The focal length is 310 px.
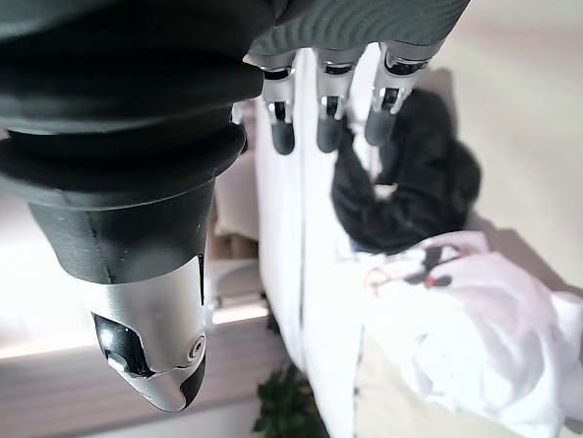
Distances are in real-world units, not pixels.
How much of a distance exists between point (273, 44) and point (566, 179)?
329 millimetres

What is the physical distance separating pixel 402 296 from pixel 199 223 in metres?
0.379

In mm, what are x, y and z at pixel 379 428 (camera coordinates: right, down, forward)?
(184, 433, 635)

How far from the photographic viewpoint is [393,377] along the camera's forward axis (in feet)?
1.831

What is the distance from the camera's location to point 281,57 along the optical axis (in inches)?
4.60

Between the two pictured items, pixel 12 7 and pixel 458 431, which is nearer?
pixel 12 7

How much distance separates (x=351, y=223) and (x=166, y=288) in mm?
533

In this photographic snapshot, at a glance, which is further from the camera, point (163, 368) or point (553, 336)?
point (553, 336)

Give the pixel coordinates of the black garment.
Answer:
[405,189]

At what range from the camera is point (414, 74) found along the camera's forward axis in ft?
0.422

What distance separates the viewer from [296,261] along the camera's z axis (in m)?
1.067

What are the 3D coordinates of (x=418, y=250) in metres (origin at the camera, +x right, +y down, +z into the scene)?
(0.159, 0.039, 0.389)

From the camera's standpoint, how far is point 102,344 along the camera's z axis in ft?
0.219

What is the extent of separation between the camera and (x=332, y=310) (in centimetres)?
81.0

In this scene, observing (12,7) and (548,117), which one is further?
(548,117)

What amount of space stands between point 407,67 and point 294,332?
1.225m

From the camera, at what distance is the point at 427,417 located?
0.487 metres

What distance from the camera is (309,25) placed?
0.316ft
